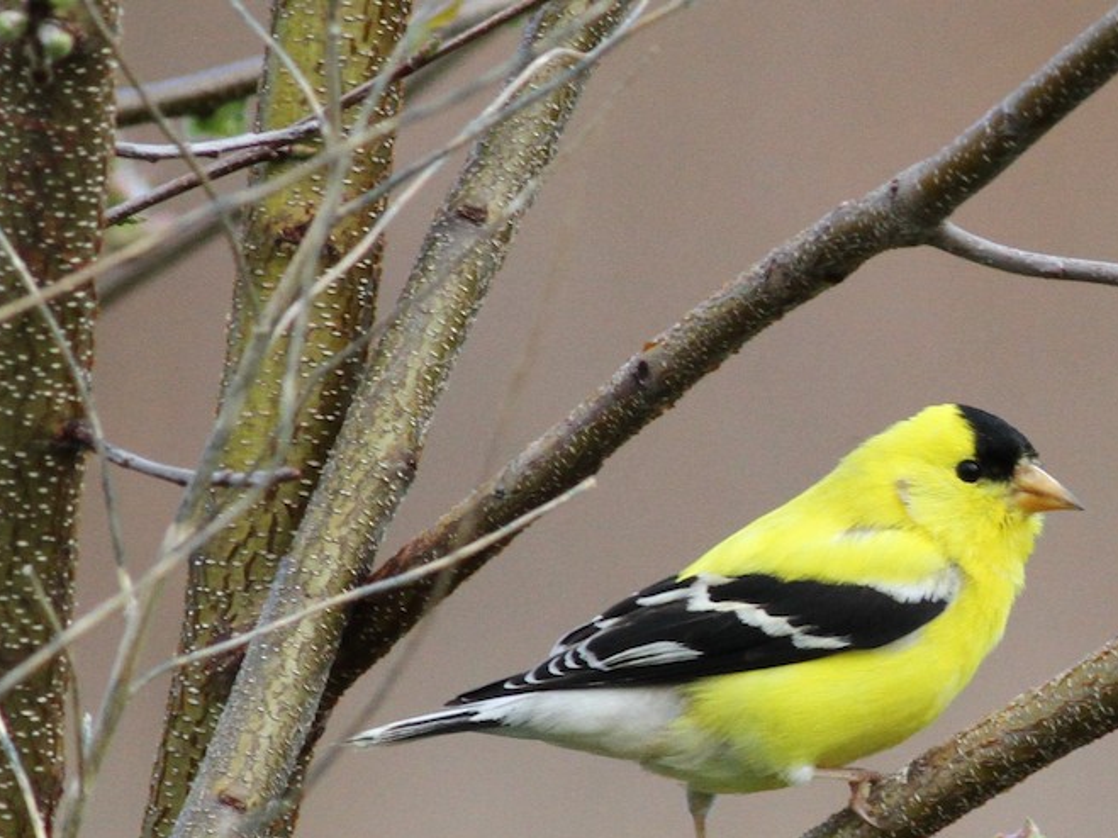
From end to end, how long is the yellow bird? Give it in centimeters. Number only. 12
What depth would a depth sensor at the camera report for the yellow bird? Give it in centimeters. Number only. 45
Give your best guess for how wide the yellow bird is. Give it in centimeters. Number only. 4
